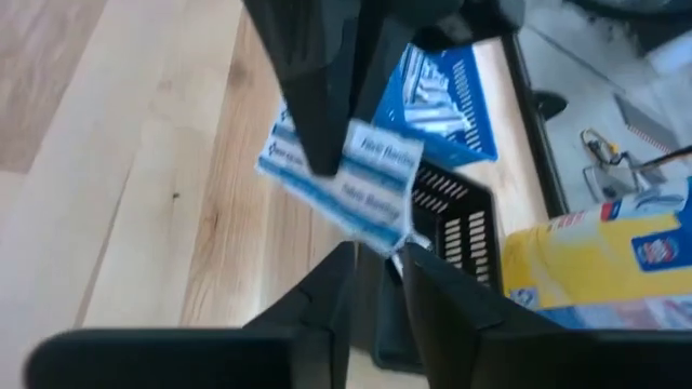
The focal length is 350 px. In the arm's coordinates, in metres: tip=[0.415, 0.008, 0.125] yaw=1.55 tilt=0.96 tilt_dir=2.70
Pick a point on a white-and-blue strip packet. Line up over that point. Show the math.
White-and-blue strip packet: at (361, 198)
Going straight down, the gripper lands at: (251, 316)
Offset right in the image ~ -0.011 m (measured in the arm's xy plane; from this camera angle, the point appears right of the landing spot)
Offset up in the image ~ 0.015 m
Image right, in the arm's axes = (cos(yaw), sin(yaw)) = (cos(1.55), sin(1.55)) = (0.021, 1.000)
Image up, in the arm's axes = (-sin(yaw), cos(yaw)) = (-1.000, 0.021)
Move = offset right * image right + offset up * image up = -0.011 * (0.021, 1.000) + 0.015 * (-1.000, 0.021) = (-0.015, -0.011) m
Target = tip + move = (0.415, 0.008) + (-0.015, -0.011) = (0.400, -0.003) m
Distance to move = sqrt((-0.015)**2 + (-0.011)**2) = 0.019 m
Already lined up (within 0.02 m)? 0.019 < 0.02, so yes
